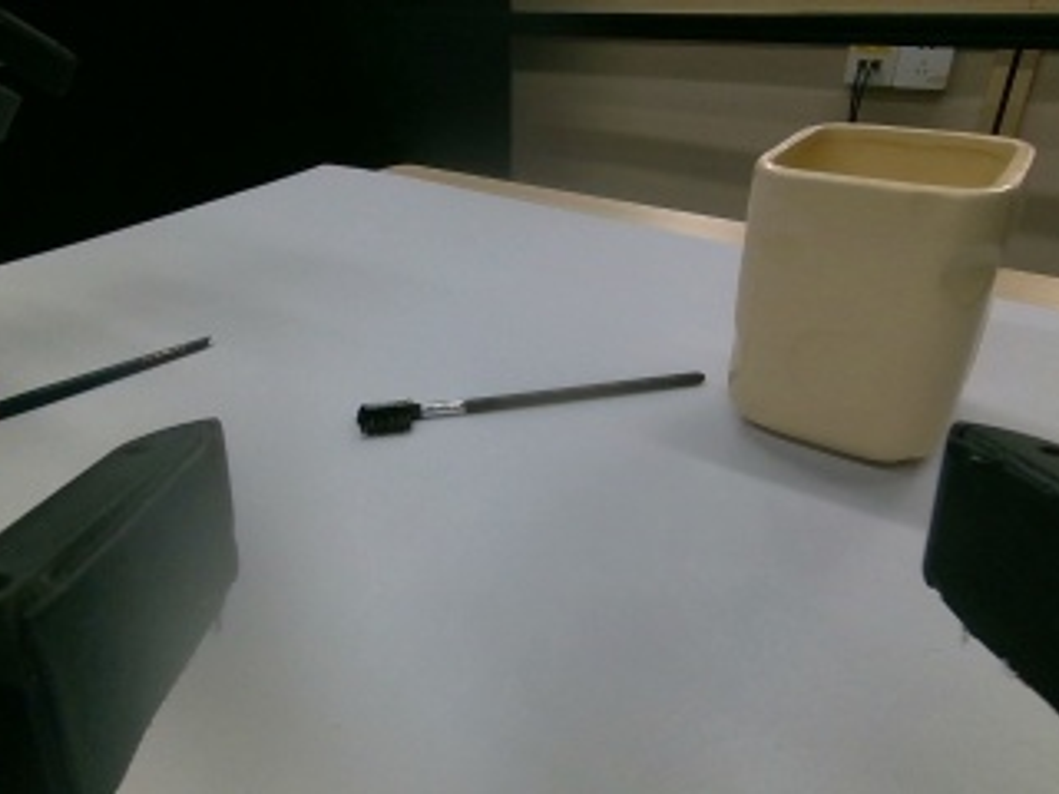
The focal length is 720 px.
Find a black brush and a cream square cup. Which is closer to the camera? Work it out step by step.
Black brush: at (541, 398), depth ~ 33.2 cm
Cream square cup: at (875, 289), depth ~ 24.1 cm
Comparison: 24.1 < 33.2
Answer: cream square cup
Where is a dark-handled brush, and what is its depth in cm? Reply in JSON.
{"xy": [24, 398], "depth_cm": 35.5}
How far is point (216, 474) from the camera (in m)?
0.081
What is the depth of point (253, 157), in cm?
99.9
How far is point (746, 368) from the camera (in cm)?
29.2
